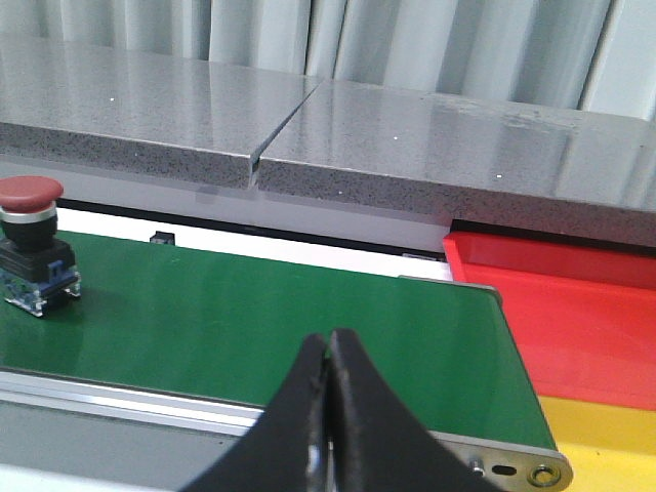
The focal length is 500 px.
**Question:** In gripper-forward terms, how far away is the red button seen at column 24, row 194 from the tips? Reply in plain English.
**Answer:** Along where the gripper points, the separation between its tips and the red button seen at column 24, row 194 is 0.159 meters.

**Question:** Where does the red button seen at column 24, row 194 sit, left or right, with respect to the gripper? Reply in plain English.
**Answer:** Relative to the gripper, the red button seen at column 24, row 194 is on the left.

